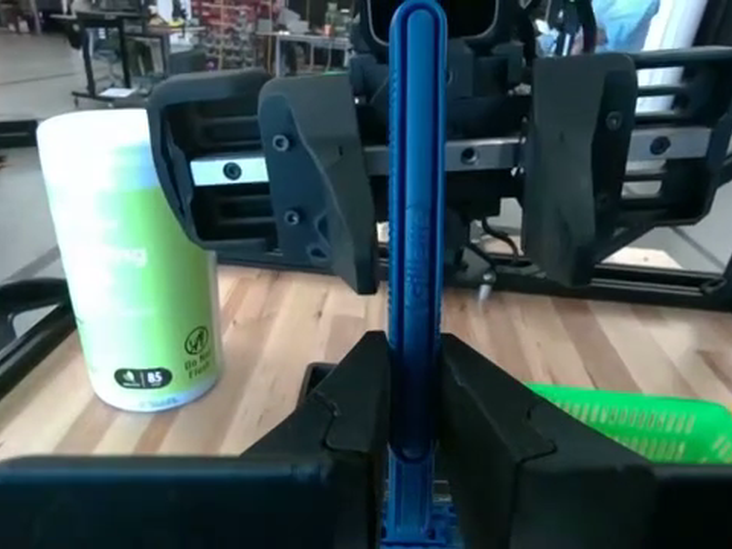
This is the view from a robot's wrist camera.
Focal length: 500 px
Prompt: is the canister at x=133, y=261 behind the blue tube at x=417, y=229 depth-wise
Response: yes

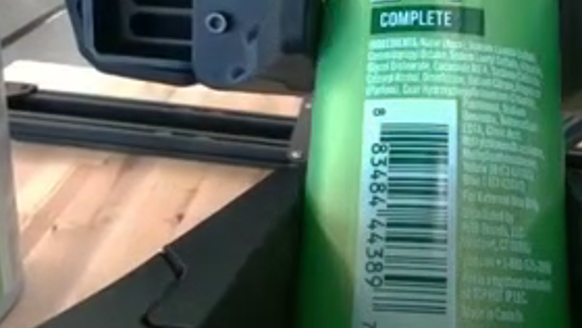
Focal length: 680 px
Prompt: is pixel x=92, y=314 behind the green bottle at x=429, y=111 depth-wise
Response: no

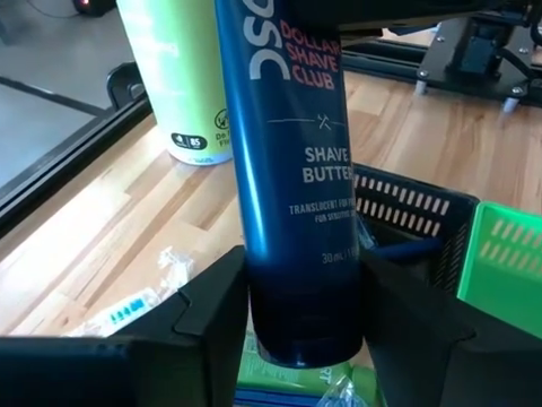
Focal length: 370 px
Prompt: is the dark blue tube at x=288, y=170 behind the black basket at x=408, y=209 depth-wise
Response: no

